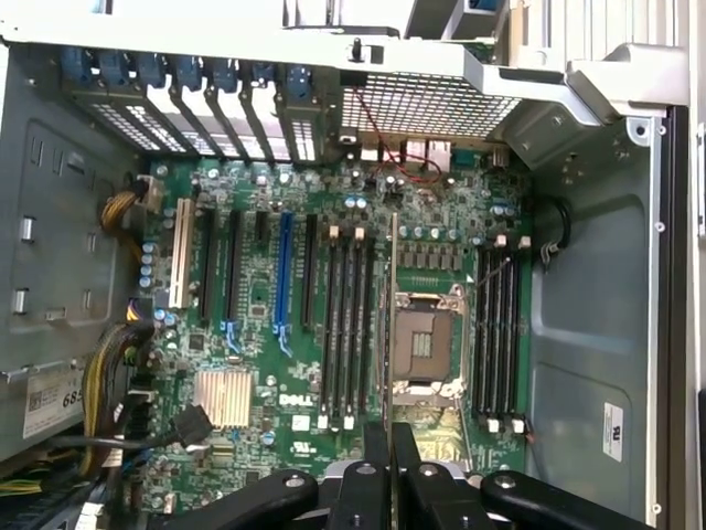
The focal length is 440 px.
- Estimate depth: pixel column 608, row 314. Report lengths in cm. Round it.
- ~26 cm
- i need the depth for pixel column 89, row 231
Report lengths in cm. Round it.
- ~29 cm
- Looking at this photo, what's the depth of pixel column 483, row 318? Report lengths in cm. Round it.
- ~36 cm
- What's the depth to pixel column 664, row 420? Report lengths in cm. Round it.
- ~21 cm
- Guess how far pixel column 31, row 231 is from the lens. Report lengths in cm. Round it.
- ~23 cm
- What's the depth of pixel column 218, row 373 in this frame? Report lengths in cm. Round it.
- ~34 cm
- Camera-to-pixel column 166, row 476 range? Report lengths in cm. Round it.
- ~34 cm
